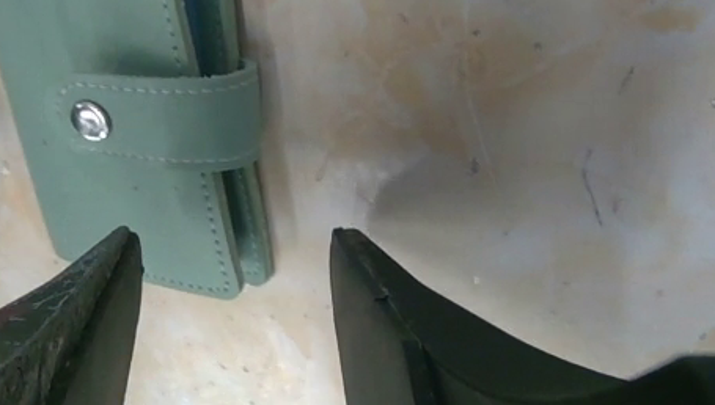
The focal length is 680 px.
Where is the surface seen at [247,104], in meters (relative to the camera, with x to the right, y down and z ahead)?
(-0.024, -0.021, 0.145)

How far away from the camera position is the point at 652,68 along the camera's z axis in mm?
116

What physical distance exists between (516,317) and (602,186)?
3.7cm

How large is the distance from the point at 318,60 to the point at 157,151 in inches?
1.58

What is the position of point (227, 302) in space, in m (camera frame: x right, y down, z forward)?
(-0.038, 0.029, 0.197)

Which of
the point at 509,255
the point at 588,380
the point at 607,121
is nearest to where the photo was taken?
the point at 588,380

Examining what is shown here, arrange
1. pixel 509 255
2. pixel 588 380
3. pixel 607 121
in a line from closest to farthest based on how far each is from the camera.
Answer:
pixel 588 380, pixel 607 121, pixel 509 255

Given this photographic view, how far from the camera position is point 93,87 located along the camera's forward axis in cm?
13.7

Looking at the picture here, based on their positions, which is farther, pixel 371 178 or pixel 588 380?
pixel 371 178

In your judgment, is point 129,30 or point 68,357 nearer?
point 68,357

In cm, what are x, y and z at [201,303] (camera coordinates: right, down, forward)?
(-4.7, 3.0, 20.2)

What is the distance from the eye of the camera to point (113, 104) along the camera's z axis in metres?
0.139

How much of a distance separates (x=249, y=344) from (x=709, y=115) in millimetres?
134

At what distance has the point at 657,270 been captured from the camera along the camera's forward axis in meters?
0.133

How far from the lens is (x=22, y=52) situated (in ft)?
0.533

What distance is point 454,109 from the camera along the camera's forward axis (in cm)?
13.5

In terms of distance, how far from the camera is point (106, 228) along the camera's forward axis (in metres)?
0.178

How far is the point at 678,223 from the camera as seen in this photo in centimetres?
12.7

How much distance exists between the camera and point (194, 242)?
163 millimetres

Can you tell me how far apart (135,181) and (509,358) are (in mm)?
110

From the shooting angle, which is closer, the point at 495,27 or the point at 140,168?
the point at 495,27

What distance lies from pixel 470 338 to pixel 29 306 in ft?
0.200
